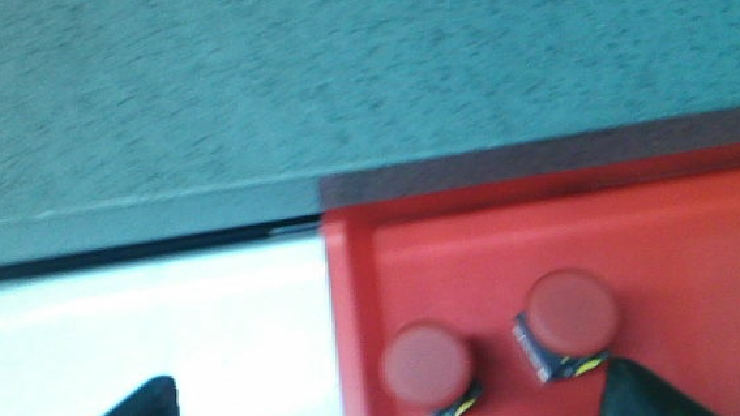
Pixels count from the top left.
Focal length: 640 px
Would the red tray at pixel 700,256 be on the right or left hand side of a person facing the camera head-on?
Left
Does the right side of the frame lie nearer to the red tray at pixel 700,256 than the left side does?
Yes
